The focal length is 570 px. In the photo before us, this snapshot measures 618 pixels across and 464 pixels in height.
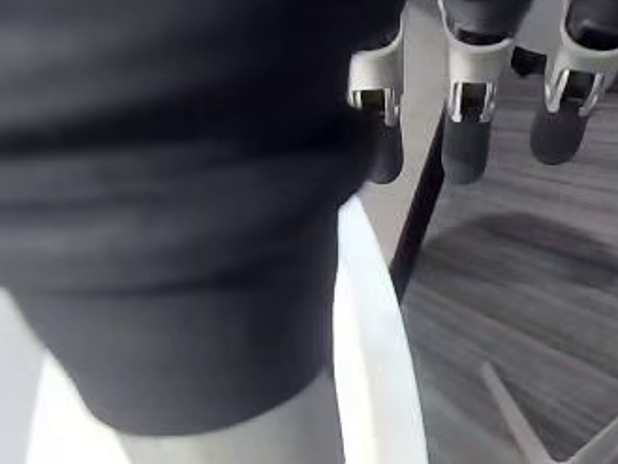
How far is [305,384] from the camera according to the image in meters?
0.067

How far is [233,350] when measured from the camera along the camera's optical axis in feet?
0.201

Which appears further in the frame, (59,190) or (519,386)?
(519,386)

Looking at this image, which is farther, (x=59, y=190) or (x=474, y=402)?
(x=474, y=402)

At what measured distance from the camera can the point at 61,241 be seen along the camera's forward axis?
0.055m

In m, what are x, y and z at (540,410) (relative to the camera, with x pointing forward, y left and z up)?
(0.708, -0.310, -0.238)

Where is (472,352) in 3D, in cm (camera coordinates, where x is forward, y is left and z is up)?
(84.1, -25.3, -18.4)

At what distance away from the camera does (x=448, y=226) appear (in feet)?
3.185

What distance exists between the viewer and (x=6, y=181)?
55 mm

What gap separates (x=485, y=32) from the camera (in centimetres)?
15.3

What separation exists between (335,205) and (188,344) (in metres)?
0.021

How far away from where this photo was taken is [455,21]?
157mm

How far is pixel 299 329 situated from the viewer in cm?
6.4

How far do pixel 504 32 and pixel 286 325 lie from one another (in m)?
0.124

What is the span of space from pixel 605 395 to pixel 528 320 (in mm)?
162

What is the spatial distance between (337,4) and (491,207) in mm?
898

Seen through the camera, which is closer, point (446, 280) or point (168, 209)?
point (168, 209)

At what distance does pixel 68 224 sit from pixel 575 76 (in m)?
0.129

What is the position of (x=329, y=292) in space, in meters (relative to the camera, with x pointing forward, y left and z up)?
(0.067, -0.003, -0.007)

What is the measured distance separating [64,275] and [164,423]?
0.020 m

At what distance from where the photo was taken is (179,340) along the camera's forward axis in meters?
0.060
